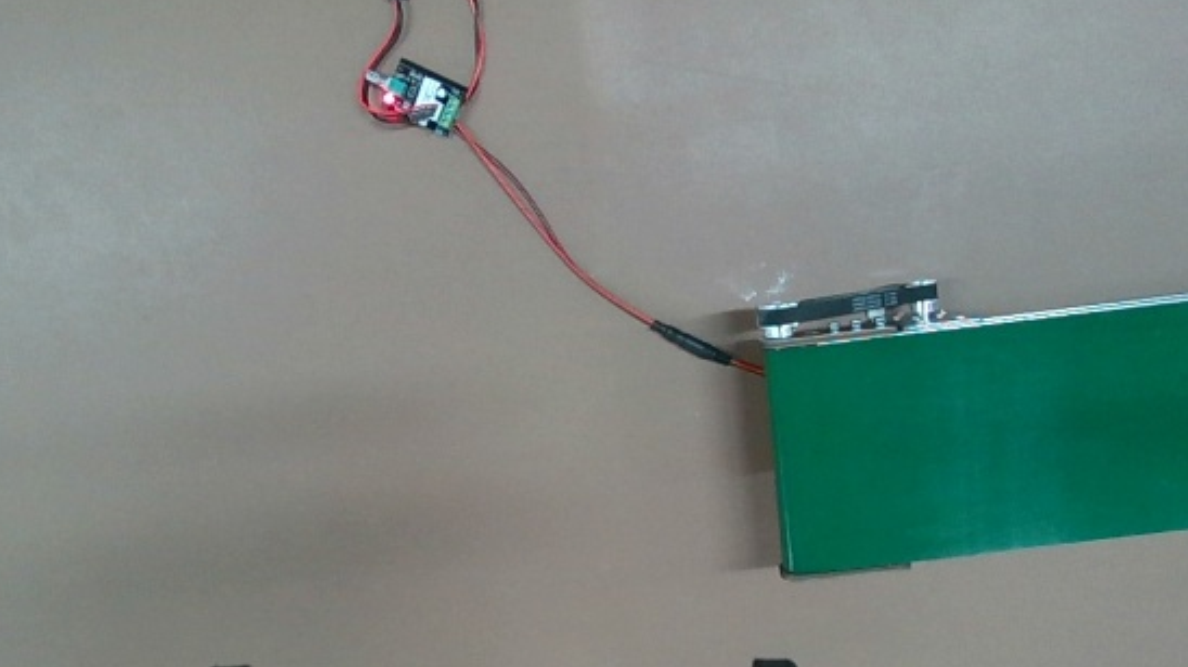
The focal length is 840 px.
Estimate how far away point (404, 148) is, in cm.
56.9
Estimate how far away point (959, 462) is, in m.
0.525
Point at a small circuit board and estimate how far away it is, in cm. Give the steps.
Location: (417, 89)
Edges: (384, 78), (457, 114)
Apparent size = sqrt((457 - 384)^2 + (114 - 78)^2) = 81 px
Physical size: about 5.4 cm
Distance from the camera = focal length * physical size / apparent size = 840 * 5.4 / 81 = 56.0 cm
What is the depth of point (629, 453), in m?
0.602
